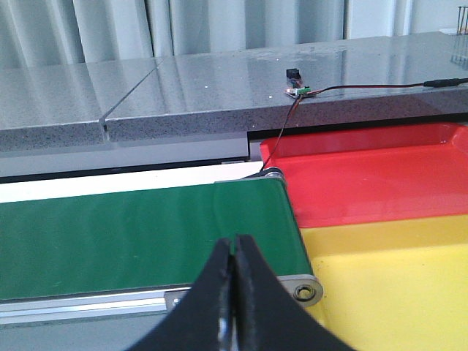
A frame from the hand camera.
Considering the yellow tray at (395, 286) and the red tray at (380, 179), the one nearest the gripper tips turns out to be the yellow tray.
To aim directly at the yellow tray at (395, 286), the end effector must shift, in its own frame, down.
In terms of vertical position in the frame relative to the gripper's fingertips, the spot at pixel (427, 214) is further up.
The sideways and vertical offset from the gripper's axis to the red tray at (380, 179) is 20.5 cm to the right and 12.6 cm down.
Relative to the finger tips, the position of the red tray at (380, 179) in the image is higher.
